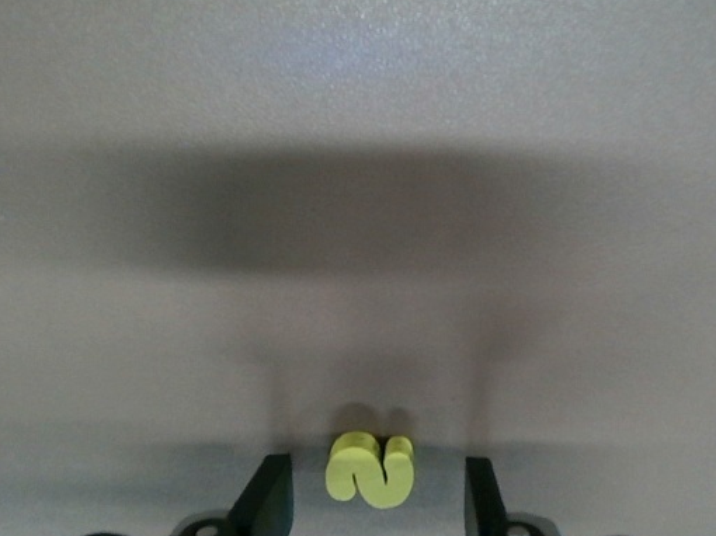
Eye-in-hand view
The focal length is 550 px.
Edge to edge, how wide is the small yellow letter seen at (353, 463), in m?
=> My estimate is 0.024m.
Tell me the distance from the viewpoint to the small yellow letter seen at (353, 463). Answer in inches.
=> 5.9in from the camera.
